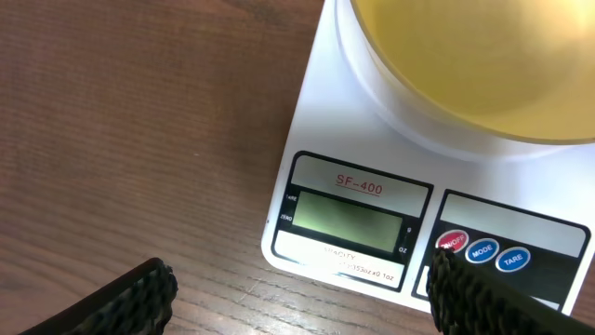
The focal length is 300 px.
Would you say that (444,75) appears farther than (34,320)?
No

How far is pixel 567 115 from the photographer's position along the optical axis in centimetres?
10.1

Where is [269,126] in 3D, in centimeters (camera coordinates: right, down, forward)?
(-1.7, -2.4, 17.1)

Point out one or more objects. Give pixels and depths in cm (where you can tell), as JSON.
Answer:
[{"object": "red button", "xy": [450, 243]}, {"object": "greenish display", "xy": [349, 219], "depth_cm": 14.9}, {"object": "pale-yellow bowl", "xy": [465, 64], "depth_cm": 12.9}, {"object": "white scale", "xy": [324, 140], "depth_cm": 14.8}]

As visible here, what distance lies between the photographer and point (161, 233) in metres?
0.174

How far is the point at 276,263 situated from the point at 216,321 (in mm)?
54

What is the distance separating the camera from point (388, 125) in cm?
14.5

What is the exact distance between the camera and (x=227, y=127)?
0.173m

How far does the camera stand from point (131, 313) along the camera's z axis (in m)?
0.077

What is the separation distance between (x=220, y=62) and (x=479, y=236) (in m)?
0.165

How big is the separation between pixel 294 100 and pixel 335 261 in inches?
3.55

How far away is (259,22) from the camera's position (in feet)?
0.571

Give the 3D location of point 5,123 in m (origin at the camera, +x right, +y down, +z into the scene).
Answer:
(-0.180, -0.028, 0.183)

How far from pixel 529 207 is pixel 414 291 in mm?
67

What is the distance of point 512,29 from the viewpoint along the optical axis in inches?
5.00

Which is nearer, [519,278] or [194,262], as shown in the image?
[519,278]

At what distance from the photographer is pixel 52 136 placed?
0.181 m

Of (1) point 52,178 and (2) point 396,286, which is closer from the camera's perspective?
(2) point 396,286
